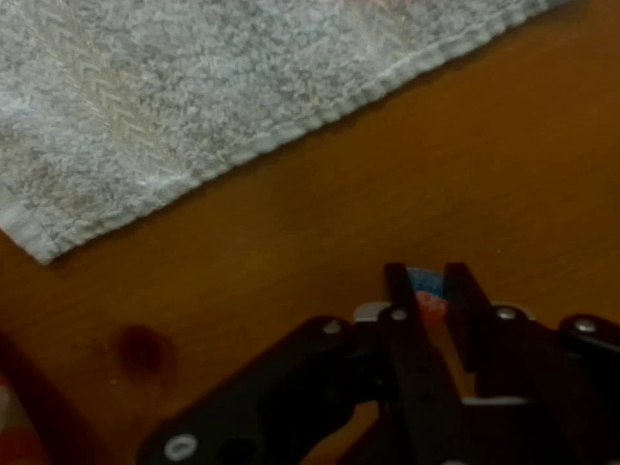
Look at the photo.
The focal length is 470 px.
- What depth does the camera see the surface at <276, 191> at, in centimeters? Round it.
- 18 centimeters
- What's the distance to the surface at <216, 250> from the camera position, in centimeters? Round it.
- 19 centimeters
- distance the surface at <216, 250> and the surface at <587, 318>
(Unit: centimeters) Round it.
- 13 centimeters
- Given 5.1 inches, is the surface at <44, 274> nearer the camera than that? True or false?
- False
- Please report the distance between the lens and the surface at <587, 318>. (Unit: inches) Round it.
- 5 inches
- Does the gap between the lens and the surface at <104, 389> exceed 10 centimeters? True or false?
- True
